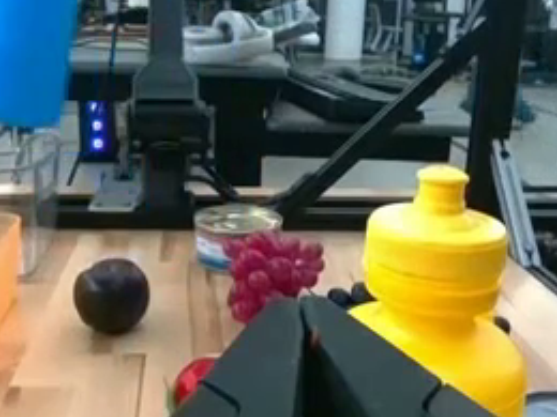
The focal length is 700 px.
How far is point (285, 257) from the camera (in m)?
0.553
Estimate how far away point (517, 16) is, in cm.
72.9
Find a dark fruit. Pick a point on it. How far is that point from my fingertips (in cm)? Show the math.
Where the fingertips would meet: at (301, 321), depth ≈ 11.0 cm
Dark fruit: at (110, 283), depth ≈ 52.3 cm
Ahead = object depth - fingertip depth = 52.3 - 11.0 = 41.3 cm
Right of the fingertips ≈ -10.6 cm
Down from the fingertips ≈ 4.4 cm
Distance = √(ahead² + right² + down²) = √(41.3² + (-10.6)² + 4.4²) = 42.9 cm
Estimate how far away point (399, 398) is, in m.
0.071
